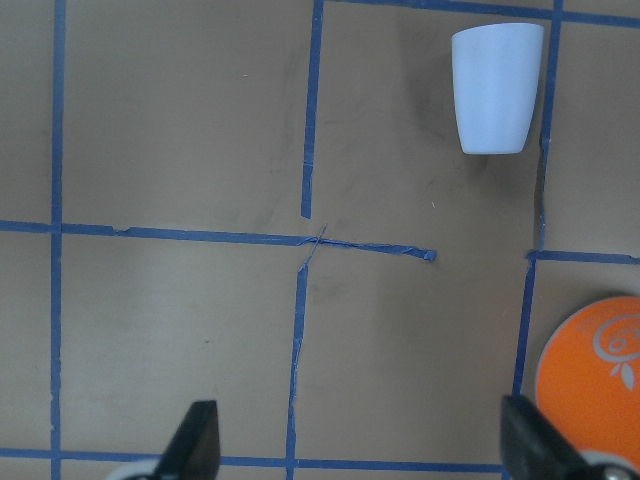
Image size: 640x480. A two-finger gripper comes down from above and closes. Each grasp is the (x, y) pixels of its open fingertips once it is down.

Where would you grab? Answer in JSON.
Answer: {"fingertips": [[447, 95], [541, 94]]}

